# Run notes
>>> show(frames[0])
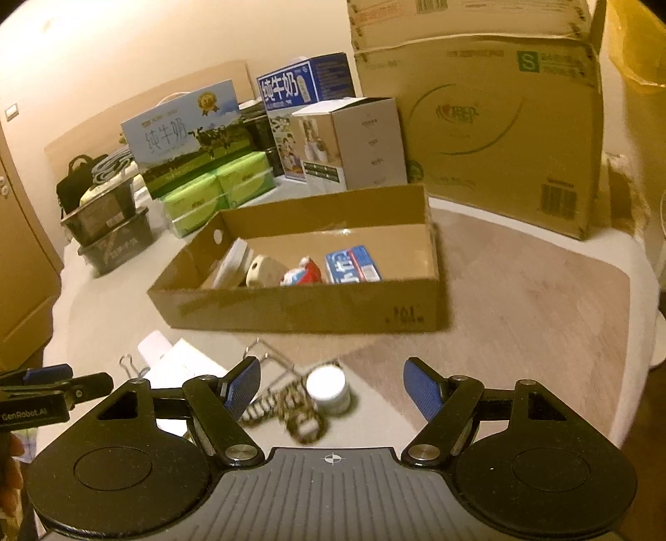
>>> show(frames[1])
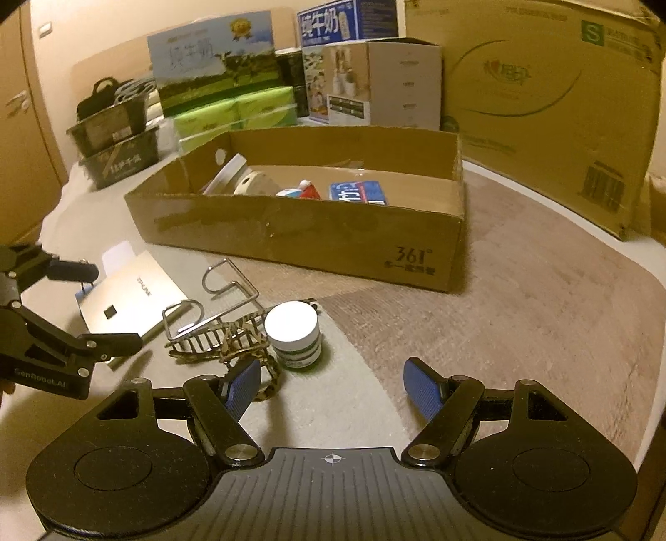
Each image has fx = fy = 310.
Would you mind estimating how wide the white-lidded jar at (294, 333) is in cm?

Approximately 2.9 cm

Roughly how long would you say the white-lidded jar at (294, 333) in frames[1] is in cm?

Approximately 4.1 cm

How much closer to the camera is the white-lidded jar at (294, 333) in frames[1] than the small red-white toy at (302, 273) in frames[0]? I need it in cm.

15.9 cm

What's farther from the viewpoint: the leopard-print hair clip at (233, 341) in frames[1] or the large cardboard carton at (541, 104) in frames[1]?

The large cardboard carton

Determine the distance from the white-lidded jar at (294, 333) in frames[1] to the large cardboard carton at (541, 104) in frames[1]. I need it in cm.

Approximately 38.7 cm

